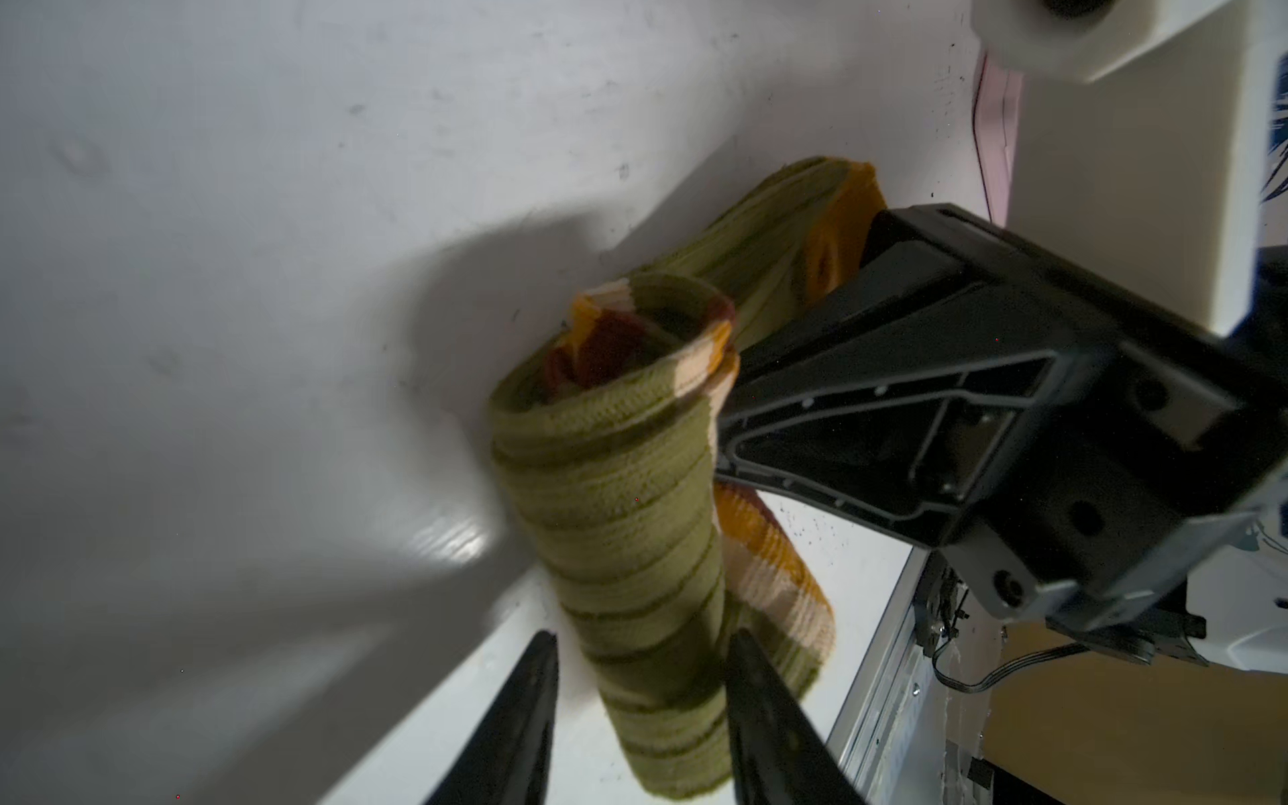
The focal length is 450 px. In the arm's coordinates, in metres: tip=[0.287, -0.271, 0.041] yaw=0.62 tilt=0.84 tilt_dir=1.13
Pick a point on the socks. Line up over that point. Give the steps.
Socks: pixel (612, 502)
Going straight down, the gripper lands at: (638, 653)
Error right in the image ≈ -0.010 m
Error up in the image ≈ 0.034 m
Image right, in the arm's axes = (cos(yaw), sin(yaw)) = (cos(0.62), sin(0.62)) = (0.814, 0.581)
Image up, in the arm's axes = (-sin(yaw), cos(yaw)) = (-0.581, 0.814)
Move = error right * image right + error up * image up = -0.010 * (0.814, 0.581) + 0.034 * (-0.581, 0.814) = (-0.028, 0.022) m
New position = tip + move = (0.287, -0.271) + (-0.028, 0.022) = (0.259, -0.249) m
Distance to move = sqrt((-0.028)^2 + 0.022^2) = 0.036 m
Lined up to begin with (within 0.02 m)? 0.036 >= 0.02, so no
